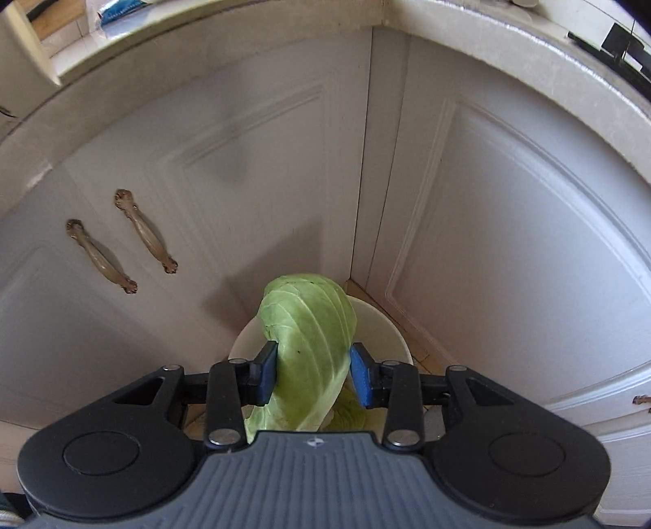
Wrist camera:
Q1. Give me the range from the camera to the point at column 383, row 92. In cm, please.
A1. around 35.6 cm

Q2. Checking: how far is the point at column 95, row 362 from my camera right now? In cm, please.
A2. around 35.0 cm

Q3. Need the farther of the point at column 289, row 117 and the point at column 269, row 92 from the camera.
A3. the point at column 289, row 117

